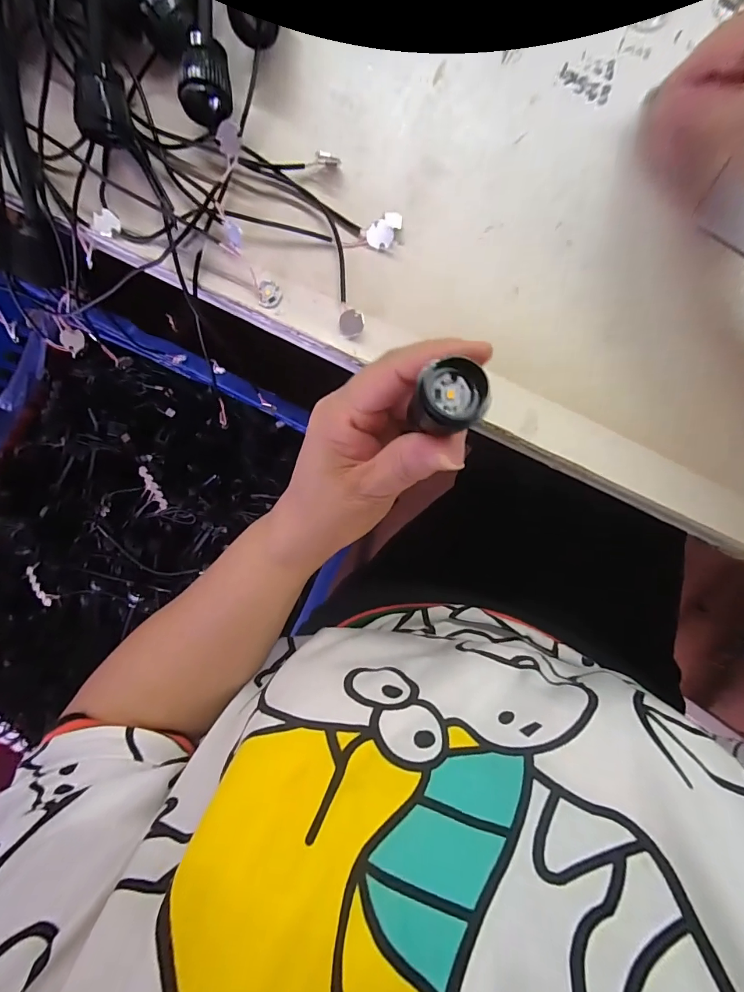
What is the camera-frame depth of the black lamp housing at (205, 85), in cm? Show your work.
Edges: (199, 42), (212, 132)
Actual size parallel to the image plane ≈ 5.2 cm
Apparent size = √((212 - 199)² + (132 - 42)²) = 91 px
Focal length ≈ 430 px
Depth = focal length · actual size / apparent size = 430 · 5.2 / 91 = 24.6 cm
